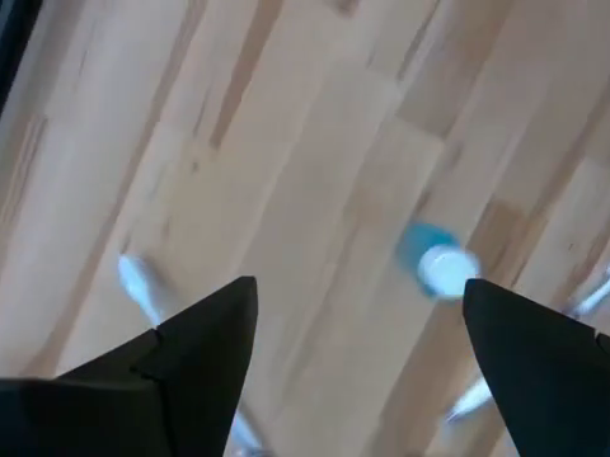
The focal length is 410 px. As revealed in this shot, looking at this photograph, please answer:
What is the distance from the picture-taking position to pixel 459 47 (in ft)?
0.851

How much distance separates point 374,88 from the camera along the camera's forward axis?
26.5cm

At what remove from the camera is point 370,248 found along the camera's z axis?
0.277m

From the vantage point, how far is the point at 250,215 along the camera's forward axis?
27.8 centimetres

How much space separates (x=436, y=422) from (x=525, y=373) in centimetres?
24.1

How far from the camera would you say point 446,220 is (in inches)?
10.70

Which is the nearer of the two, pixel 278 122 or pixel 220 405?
pixel 220 405

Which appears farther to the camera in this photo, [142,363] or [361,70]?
[361,70]

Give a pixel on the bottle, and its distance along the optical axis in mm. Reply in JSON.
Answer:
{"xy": [437, 264], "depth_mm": 187}

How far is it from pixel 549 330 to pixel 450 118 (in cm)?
21.8

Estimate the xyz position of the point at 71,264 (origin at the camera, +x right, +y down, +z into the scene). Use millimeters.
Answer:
(-160, 25, 288)

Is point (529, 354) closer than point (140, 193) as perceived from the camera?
Yes

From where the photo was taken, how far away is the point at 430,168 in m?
0.269

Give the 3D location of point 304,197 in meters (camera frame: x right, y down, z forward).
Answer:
(0.000, -0.021, 0.275)

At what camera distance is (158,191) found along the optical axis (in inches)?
11.02

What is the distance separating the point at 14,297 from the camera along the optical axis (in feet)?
0.961

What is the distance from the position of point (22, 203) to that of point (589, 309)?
393 mm

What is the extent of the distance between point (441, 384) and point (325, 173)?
16.8 centimetres
